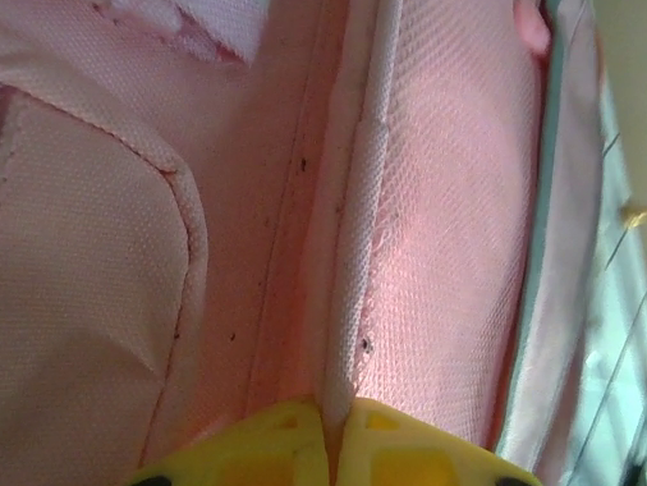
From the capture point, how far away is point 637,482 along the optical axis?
21.89 inches

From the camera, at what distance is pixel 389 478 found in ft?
0.23

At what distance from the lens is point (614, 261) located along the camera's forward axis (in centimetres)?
54.7

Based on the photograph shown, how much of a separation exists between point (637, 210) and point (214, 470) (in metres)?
0.61

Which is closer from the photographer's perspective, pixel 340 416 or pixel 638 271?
pixel 340 416

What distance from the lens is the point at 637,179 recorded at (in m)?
0.63

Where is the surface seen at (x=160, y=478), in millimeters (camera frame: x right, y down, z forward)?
(-21, 30, 63)

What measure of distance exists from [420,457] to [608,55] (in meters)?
0.66

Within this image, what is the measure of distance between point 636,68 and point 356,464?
2.192ft

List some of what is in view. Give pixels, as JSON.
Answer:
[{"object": "student bag", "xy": [445, 160]}]

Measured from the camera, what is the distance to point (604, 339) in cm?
51.0

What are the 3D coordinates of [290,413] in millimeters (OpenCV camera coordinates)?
(-5, 28, 83)

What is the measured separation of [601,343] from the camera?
1.651ft

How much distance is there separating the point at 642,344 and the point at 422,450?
66.2cm

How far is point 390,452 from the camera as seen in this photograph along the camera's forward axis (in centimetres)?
7.2

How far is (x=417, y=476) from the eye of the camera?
0.07 metres
